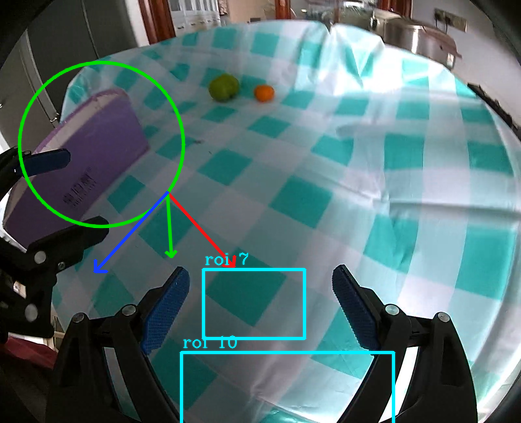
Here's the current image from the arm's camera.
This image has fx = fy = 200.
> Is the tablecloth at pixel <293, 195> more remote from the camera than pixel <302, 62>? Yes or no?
No
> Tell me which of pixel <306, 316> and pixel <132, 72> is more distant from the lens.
Pixel <132, 72>
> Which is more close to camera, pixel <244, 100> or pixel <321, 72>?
Pixel <321, 72>
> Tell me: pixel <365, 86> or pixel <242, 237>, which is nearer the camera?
Pixel <242, 237>
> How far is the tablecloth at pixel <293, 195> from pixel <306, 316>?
13 cm
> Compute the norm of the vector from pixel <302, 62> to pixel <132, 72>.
42 cm
